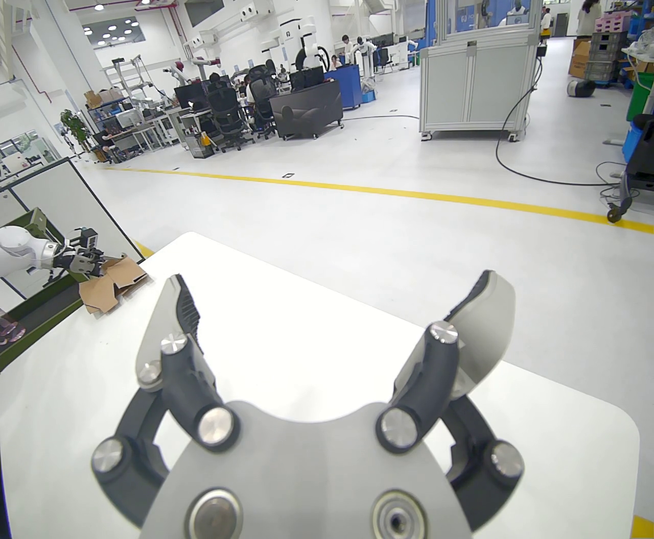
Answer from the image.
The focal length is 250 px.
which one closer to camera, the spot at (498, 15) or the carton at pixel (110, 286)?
the carton at pixel (110, 286)
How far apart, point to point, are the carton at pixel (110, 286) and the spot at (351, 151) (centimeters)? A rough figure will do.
approx. 285 centimeters
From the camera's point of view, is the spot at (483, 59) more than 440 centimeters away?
no
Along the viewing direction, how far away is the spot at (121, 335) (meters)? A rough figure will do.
approx. 0.48 meters
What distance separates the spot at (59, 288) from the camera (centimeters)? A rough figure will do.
approx. 95 centimeters
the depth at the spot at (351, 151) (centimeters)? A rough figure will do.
approx. 295 centimeters
